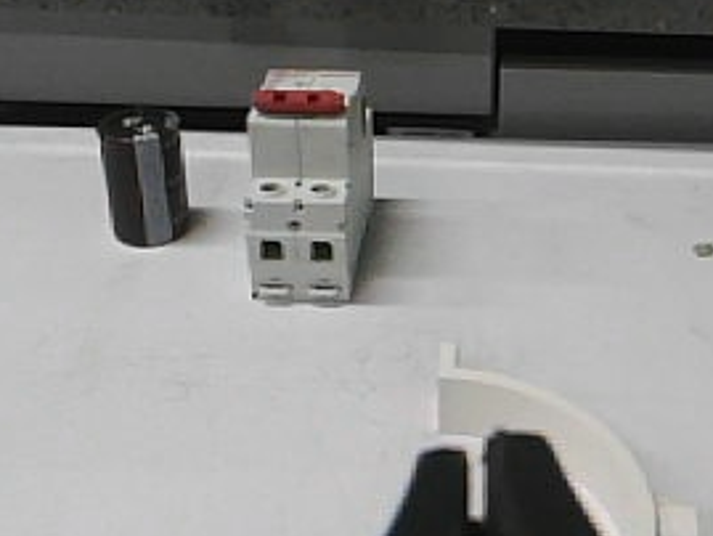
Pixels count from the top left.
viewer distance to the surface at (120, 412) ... 421 millimetres
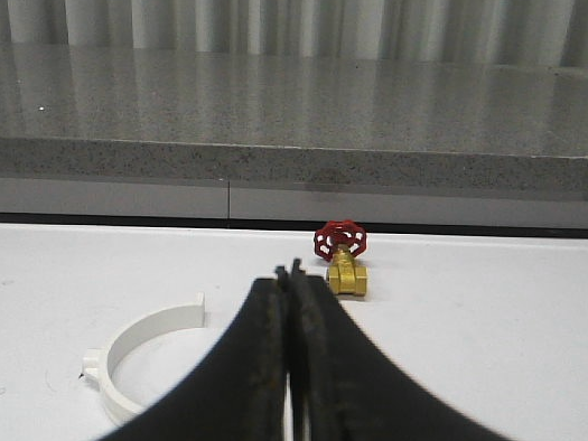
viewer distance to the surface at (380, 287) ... 509 millimetres
